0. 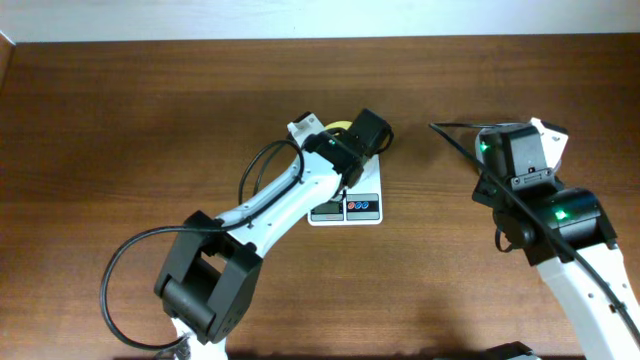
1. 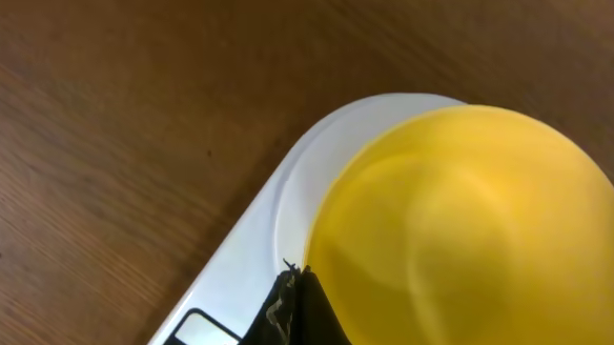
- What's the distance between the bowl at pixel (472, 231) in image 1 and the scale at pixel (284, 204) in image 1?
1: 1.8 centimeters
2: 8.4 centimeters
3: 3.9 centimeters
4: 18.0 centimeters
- 2: 8.4 centimeters
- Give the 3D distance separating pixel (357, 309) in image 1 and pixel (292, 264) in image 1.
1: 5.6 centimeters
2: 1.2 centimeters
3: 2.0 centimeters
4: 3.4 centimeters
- 4: 3.4 centimeters
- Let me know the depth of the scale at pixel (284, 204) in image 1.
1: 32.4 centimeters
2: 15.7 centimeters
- 2: 15.7 centimeters
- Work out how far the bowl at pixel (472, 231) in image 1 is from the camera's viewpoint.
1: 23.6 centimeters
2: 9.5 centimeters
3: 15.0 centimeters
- 3: 15.0 centimeters
